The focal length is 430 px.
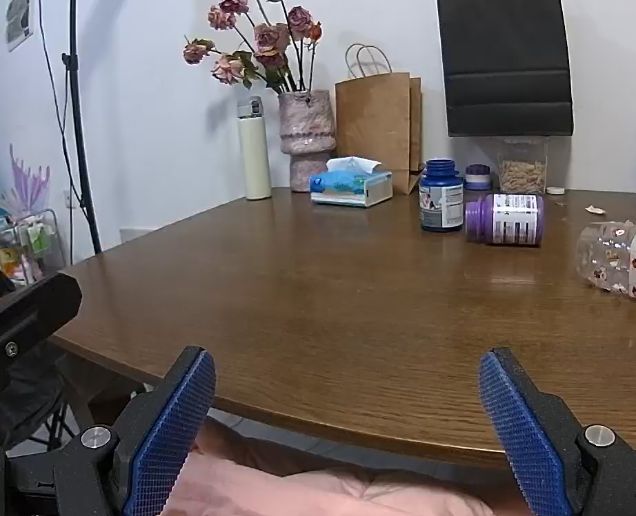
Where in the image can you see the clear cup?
[626, 262]

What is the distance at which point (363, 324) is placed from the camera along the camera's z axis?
357 mm

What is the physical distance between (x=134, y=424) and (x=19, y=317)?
0.247 feet

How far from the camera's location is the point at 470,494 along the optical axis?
9.98 inches

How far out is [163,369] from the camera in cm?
31.1

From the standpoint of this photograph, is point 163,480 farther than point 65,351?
No

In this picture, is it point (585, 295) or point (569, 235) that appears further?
point (569, 235)

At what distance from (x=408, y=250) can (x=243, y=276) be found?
207 millimetres

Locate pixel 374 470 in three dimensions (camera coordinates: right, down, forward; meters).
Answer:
(0.044, 0.177, 0.319)

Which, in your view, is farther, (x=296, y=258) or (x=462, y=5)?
(x=462, y=5)

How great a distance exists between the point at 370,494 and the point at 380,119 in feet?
2.541

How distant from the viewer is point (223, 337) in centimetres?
35.8

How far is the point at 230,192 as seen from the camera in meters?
1.227

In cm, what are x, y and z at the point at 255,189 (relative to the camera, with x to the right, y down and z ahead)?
(-14.4, -15.6, 95.5)

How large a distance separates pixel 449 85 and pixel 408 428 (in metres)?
0.714

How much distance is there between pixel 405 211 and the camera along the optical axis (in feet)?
2.361

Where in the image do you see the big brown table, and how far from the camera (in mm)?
(354,320), 365 mm

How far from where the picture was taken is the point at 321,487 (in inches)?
11.18

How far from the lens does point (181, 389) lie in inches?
3.74
